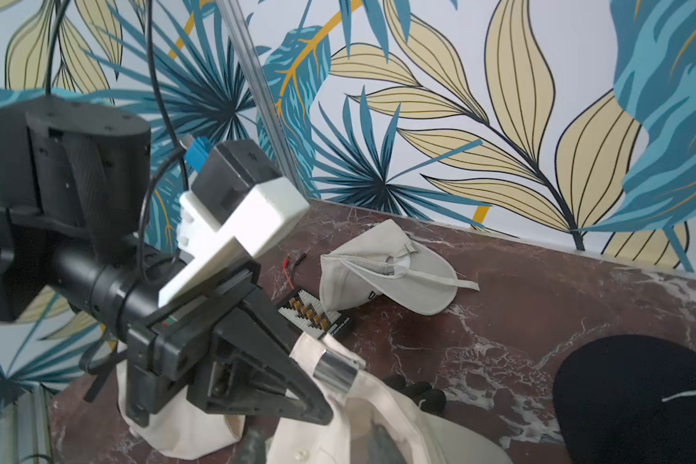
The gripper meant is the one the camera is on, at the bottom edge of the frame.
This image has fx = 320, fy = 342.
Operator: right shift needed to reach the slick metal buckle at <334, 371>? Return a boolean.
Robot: true
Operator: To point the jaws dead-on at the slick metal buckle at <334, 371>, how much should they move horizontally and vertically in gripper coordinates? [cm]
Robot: right 1.0cm / down 4.1cm
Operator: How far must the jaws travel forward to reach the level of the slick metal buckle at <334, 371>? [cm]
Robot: about 6.8cm
